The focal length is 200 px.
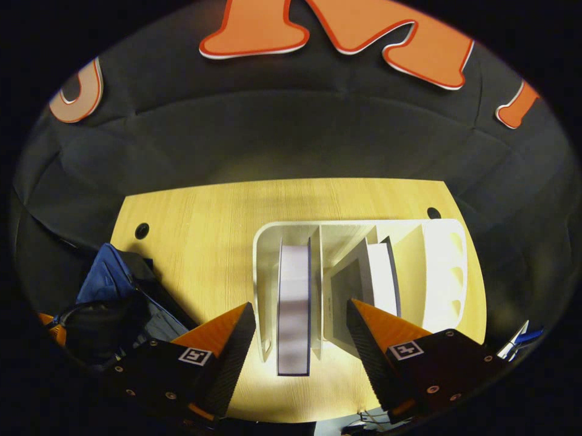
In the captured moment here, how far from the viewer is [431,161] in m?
0.411

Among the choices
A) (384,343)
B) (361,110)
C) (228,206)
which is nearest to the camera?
(384,343)

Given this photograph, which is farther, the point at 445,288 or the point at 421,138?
the point at 421,138

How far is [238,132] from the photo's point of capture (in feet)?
1.005

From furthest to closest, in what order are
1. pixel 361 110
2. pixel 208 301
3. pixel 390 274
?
pixel 208 301 → pixel 361 110 → pixel 390 274

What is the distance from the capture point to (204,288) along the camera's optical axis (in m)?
0.377

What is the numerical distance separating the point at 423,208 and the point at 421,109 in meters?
0.361

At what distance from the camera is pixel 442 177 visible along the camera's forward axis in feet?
1.659

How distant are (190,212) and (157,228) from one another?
0.377ft

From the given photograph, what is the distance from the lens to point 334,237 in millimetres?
291

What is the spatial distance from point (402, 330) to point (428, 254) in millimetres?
218

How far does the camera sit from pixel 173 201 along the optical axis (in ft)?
1.616

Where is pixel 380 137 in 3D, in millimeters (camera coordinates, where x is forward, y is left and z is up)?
(326, -175, 181)

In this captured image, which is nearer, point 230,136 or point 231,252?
point 230,136

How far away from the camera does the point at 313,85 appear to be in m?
0.207

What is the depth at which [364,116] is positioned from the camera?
0.885 ft

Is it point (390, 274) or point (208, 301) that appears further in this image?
point (208, 301)

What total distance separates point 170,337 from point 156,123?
1.609 feet

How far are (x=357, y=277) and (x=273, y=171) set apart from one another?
35.9 cm

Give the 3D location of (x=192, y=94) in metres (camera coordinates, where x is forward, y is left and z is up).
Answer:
(0.197, 0.141, 0.200)

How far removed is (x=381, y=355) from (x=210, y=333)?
0.096m

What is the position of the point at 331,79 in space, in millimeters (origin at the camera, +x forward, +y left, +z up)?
(193, -53, 211)

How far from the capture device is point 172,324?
30.0cm
